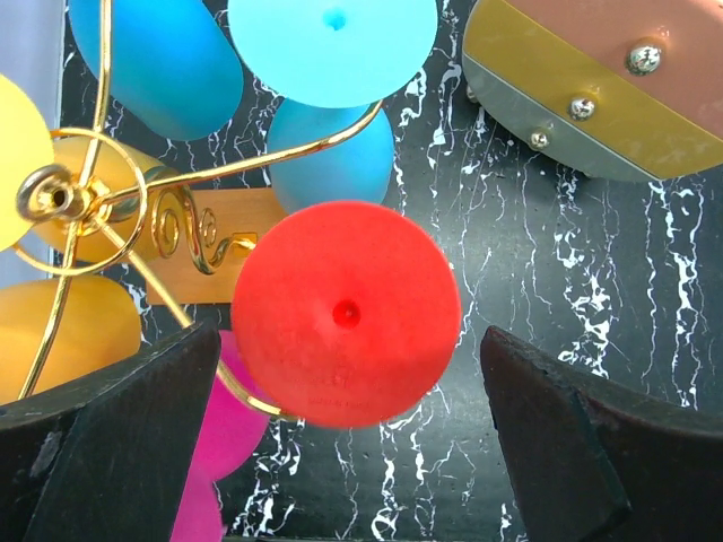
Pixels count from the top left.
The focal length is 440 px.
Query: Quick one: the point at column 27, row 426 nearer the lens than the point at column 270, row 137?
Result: yes
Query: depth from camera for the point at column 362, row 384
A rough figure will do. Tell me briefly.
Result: It's 14 centimetres away.
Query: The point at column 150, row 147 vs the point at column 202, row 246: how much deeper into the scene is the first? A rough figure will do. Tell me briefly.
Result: About 17 centimetres further away.
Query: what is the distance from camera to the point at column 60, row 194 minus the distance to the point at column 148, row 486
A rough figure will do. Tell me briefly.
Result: It's 6 centimetres deeper.
